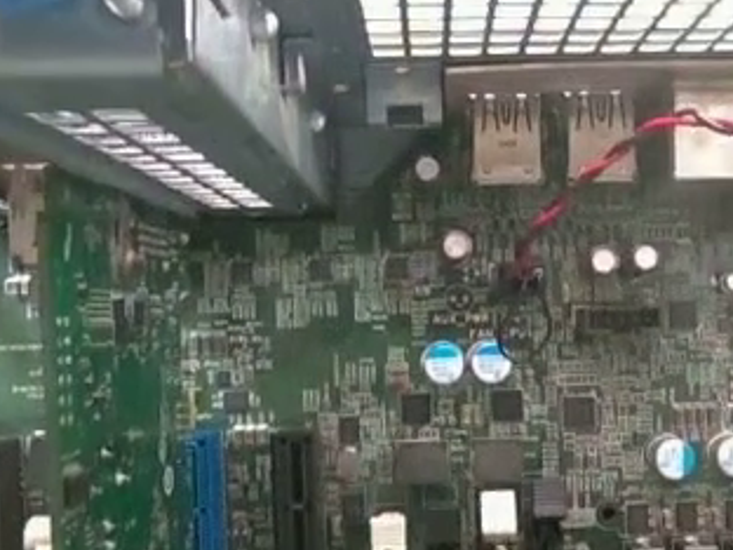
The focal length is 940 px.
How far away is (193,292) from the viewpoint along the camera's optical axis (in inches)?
7.67

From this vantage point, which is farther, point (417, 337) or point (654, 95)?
point (417, 337)

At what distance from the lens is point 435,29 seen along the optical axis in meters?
0.141

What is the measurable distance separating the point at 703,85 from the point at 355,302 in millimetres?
79

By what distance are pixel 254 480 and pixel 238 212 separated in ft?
0.178

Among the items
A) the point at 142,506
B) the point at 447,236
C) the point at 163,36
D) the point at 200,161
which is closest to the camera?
the point at 163,36

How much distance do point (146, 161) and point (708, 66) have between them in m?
0.093

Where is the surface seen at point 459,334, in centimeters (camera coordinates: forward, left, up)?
(19.0, -1.9, -1.2)

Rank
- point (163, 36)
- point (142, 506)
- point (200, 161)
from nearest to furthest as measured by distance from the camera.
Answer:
point (163, 36) < point (200, 161) < point (142, 506)

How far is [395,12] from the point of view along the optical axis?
134 mm

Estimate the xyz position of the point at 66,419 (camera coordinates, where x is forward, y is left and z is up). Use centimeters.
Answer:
(12.6, 3.9, -1.9)

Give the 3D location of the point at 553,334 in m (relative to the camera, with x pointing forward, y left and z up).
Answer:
(0.188, -0.038, -0.012)

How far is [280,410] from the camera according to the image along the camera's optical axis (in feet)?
0.630

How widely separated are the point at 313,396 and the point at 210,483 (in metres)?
0.027

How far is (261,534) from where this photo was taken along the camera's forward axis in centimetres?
19.1

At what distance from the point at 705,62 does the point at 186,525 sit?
4.90 inches

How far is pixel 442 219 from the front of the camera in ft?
0.623

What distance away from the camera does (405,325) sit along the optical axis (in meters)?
0.191

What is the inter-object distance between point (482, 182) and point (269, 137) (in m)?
0.063

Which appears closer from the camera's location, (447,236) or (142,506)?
(142,506)

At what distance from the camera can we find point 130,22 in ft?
0.278

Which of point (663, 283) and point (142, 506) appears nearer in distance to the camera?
point (142, 506)

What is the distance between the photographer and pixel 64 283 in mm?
127
